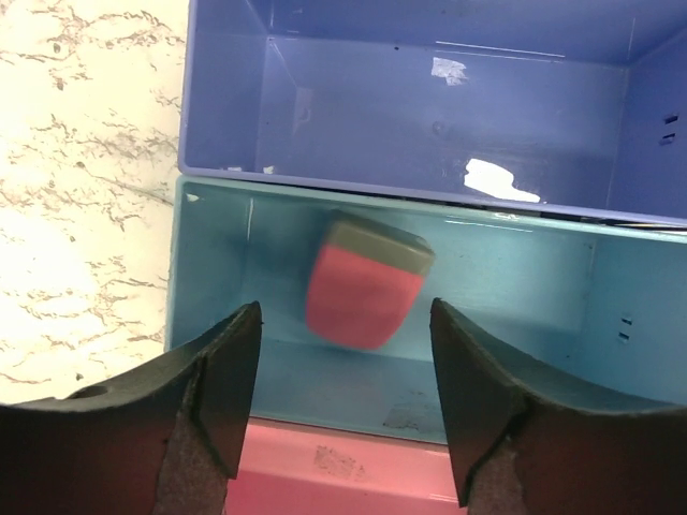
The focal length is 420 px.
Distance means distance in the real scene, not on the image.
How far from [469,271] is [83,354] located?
199 mm

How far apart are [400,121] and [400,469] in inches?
6.66

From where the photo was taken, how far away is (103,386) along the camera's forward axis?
0.08 metres

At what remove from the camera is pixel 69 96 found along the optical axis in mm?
199

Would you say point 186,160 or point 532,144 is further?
point 532,144

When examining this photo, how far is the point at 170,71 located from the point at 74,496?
19.0 centimetres

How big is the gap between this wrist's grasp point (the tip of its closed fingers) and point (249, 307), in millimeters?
33

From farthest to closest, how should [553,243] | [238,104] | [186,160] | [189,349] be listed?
[553,243] > [238,104] > [186,160] > [189,349]

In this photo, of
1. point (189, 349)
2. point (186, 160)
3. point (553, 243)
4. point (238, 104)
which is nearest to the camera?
point (189, 349)

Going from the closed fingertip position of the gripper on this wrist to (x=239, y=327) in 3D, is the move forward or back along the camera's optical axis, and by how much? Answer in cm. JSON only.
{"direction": "back", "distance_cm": 2.9}

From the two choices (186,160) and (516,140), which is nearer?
(186,160)

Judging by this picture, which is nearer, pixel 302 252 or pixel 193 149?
pixel 193 149

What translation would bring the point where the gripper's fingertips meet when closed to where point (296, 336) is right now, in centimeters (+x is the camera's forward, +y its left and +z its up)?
(5.3, 2.4, -1.8)

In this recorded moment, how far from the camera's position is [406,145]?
0.19 meters

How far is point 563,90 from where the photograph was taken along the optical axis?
18.3 centimetres

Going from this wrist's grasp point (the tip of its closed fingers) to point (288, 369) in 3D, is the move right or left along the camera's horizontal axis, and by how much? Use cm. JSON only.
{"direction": "left", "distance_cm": 2.3}

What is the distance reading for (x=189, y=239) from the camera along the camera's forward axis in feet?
0.45

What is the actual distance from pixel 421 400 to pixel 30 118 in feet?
0.73

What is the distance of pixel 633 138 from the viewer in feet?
0.57

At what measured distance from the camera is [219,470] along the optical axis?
0.10 metres

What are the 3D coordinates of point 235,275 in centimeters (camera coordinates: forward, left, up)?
(18.8, 5.1, -0.7)

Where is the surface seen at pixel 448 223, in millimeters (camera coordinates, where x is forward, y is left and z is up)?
(194, -45, 16)

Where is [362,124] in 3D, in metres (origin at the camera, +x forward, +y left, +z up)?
(0.190, -0.006, 0.061)

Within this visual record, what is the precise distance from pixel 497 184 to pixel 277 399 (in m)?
0.13

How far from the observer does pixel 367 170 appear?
0.19 metres

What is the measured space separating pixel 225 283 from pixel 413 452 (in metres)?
0.12

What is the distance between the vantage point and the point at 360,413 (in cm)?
14.4
